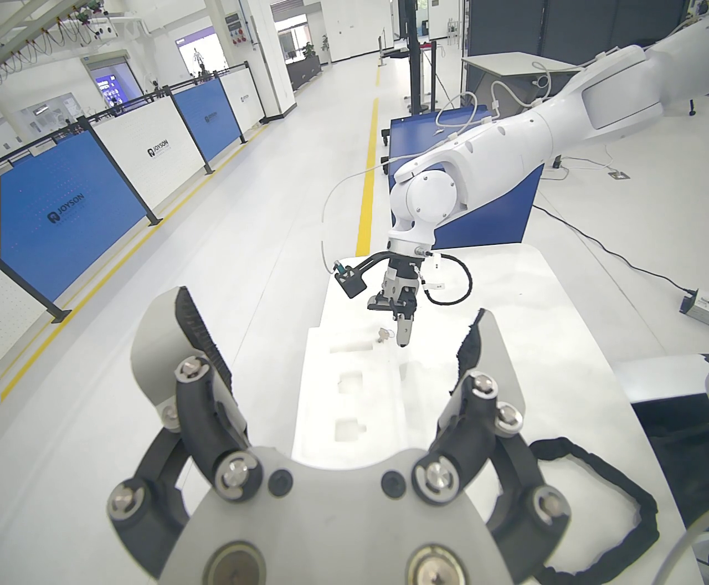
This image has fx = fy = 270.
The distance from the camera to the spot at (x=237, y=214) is 273 cm.
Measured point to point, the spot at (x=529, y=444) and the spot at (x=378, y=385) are 26 cm apart.
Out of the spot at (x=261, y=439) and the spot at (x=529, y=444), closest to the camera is the spot at (x=529, y=444).
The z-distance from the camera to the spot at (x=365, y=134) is 366 cm.
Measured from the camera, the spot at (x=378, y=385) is 51 cm away.
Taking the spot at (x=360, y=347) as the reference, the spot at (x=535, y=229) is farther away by 112 cm.
